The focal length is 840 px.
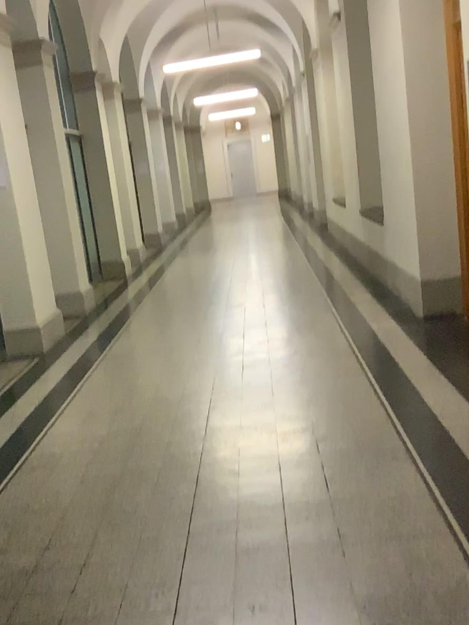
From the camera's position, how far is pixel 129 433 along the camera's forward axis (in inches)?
192

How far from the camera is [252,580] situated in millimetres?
2983

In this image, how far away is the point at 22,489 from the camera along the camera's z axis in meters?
4.15

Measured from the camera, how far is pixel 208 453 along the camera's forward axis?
438cm

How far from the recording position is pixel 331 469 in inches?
156

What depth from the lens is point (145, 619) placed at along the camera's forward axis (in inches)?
109

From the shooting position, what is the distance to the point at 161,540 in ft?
11.1

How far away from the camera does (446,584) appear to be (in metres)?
2.83

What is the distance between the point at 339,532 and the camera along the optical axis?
3.29 meters
